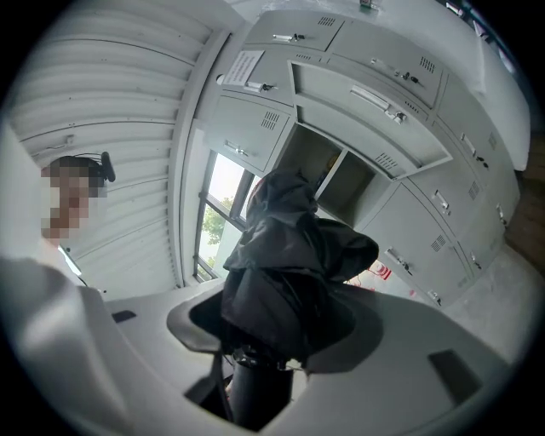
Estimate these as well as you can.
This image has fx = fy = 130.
* **estimated depth of point 175,221:** 5.9ft
* **point 167,211 depth from viewpoint:** 5.8ft
* **line length point 174,130 to point 192,140:** 1.0ft
* **point 192,140 camera depth:** 3.9ft
* **direct distance point 326,174–point 198,259:** 10.2ft
* **point 229,163/point 198,259 closer to camera:** point 229,163
